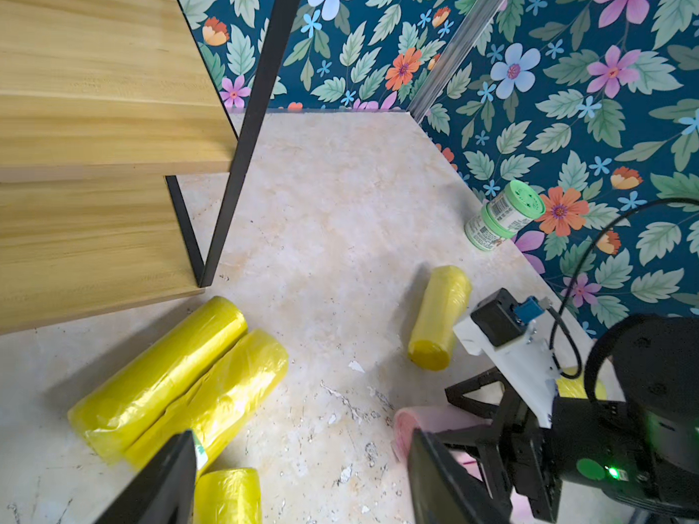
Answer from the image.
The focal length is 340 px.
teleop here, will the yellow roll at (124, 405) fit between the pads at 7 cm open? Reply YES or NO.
YES
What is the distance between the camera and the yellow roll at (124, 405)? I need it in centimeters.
24.3
